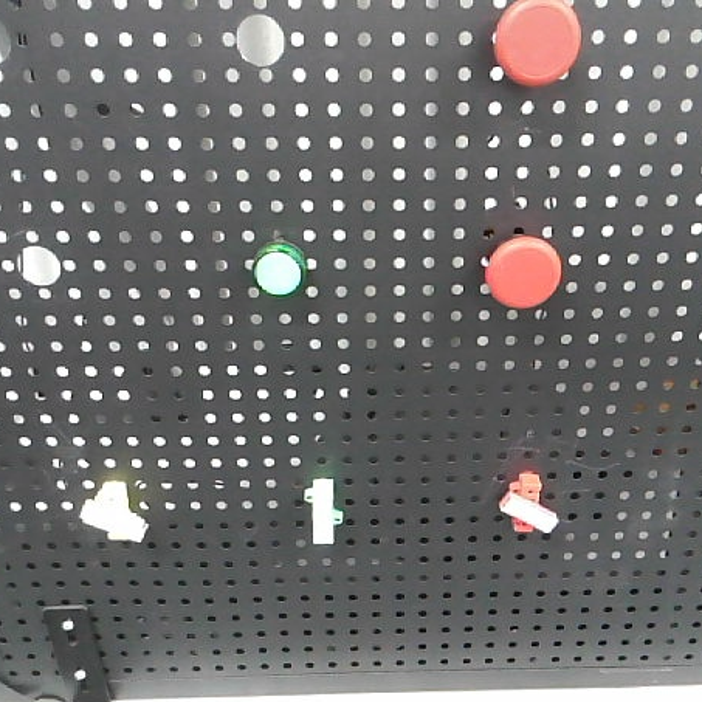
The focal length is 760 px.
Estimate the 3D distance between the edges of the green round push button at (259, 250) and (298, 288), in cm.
2.8
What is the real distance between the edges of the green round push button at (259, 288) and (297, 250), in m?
0.028
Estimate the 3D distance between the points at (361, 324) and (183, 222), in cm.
10.9
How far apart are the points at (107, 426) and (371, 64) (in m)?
0.255
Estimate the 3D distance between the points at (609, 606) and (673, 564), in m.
0.053
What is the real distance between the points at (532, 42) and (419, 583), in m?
0.337
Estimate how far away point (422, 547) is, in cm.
49.3
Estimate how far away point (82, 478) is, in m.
0.469
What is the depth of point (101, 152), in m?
0.381
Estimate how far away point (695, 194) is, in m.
0.401
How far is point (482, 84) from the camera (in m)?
0.372
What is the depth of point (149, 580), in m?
0.506
